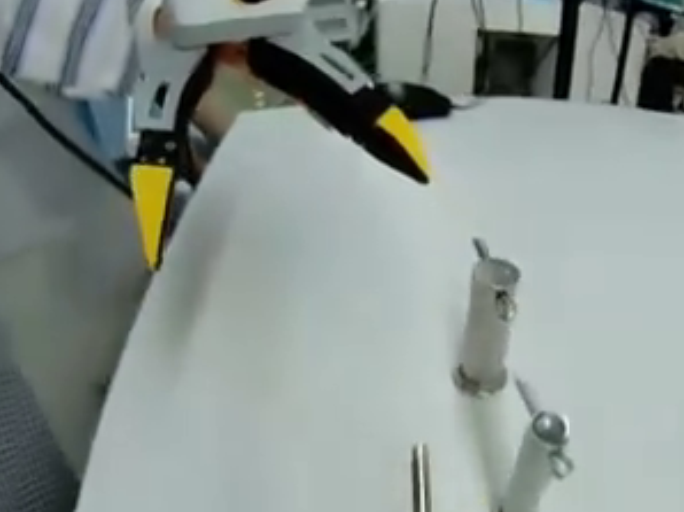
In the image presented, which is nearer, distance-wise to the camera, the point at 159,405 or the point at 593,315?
the point at 159,405

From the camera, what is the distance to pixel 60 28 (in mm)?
245

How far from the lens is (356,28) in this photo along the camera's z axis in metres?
2.53

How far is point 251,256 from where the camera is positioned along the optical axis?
12.60 inches

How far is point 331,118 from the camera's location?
0.28 meters

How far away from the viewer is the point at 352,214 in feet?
1.15

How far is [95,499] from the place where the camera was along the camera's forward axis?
181 millimetres

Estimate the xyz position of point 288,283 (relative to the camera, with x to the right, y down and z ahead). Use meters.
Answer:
(-0.033, 0.016, 0.293)

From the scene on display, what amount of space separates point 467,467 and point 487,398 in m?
0.04

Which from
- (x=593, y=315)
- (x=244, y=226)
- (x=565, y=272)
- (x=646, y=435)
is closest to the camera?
(x=646, y=435)

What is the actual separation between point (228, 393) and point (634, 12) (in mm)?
1955

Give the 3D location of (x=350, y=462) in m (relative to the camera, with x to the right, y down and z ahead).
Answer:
(0.002, 0.085, 0.189)

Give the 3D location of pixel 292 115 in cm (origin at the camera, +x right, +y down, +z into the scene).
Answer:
(-6.0, -16.5, 55.3)

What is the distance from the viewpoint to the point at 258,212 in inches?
14.48

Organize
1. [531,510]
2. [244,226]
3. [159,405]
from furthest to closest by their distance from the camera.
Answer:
[244,226] → [159,405] → [531,510]

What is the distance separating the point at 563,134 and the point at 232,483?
46.2cm

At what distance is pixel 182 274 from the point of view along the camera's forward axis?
312 mm

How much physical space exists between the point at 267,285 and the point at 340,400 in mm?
101

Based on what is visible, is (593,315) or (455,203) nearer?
(593,315)

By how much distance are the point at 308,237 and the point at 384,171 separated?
112 millimetres

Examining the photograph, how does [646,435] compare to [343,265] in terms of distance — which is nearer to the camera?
[646,435]

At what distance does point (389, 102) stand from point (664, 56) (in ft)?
7.05

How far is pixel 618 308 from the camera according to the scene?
0.25 m
